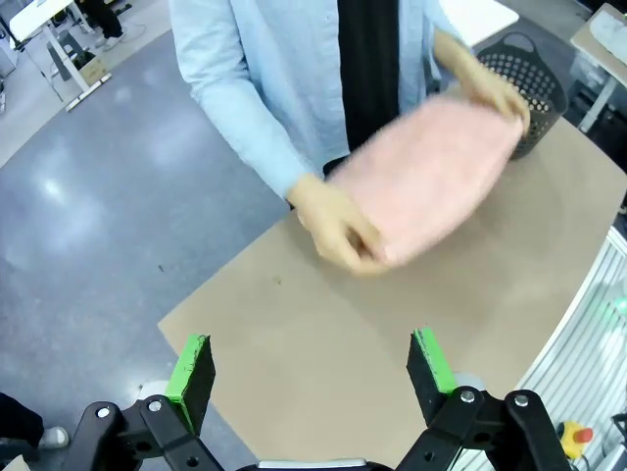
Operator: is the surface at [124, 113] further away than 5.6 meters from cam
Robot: no
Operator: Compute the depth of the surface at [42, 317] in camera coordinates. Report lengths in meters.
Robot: 1.65 meters
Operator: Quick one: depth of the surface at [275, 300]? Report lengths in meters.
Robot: 0.70 meters
